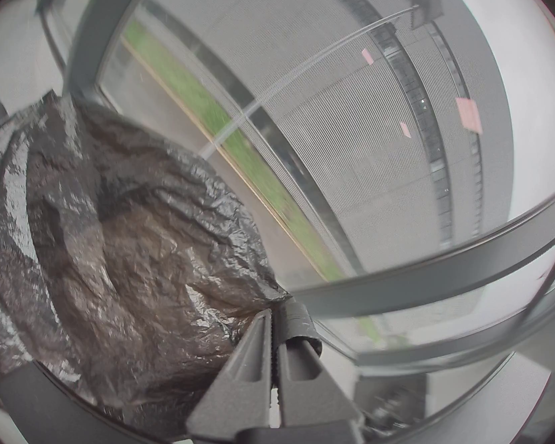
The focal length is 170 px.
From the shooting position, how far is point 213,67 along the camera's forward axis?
347 millimetres

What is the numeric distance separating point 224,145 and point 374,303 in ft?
2.555

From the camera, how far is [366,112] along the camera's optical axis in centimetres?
34.5

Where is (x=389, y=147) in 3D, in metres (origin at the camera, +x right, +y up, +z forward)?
(0.289, 0.191, 0.380)

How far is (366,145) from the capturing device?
0.395m

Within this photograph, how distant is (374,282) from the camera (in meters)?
0.640

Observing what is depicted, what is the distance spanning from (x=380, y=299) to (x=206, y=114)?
87.5cm

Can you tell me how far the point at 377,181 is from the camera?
0.448 meters

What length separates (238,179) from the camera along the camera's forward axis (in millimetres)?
549

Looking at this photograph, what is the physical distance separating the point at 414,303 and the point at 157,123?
1.076 meters

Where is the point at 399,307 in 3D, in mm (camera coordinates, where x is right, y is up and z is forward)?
(451, -310, 516)

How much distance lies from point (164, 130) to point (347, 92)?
1.797 feet

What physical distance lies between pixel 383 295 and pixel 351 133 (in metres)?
0.590

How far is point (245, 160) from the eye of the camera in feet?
1.659

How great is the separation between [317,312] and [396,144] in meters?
0.711

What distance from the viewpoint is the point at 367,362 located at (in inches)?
54.54

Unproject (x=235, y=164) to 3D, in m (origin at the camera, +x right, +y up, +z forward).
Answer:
(-0.131, 0.181, 0.519)

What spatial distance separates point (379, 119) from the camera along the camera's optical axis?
1.134 ft
